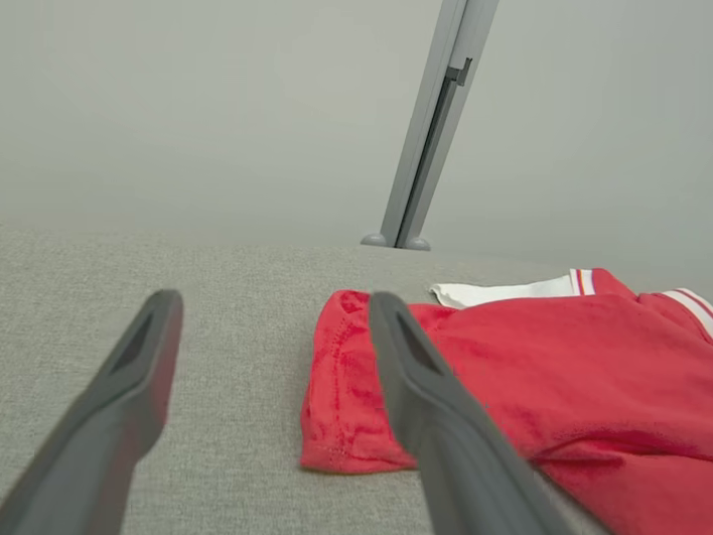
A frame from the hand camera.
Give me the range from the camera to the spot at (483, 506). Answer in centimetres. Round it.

Its depth is about 6 cm.

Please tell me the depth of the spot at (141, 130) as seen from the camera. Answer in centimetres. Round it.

About 62 cm from the camera.

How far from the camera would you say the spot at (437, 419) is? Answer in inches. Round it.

Somewhere near 3 in.

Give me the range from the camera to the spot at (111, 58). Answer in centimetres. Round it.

Approximately 57 cm.

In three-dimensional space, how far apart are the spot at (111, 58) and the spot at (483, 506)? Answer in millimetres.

About 664 mm.

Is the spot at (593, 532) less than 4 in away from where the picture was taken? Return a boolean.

False

